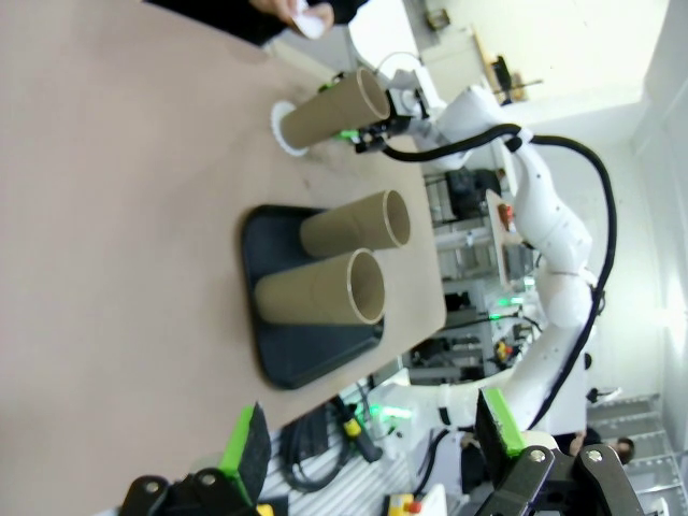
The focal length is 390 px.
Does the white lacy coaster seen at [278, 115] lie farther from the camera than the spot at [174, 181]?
yes
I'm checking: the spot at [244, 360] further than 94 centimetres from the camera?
no
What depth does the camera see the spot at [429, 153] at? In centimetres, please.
Maybe 68.6 centimetres.
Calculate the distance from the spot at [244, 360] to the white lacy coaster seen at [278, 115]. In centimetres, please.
About 39.1 centimetres, straight-line.
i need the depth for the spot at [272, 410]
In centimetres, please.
Approximately 50.2 centimetres.
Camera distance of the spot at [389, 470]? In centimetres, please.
The depth is 100.6 centimetres.
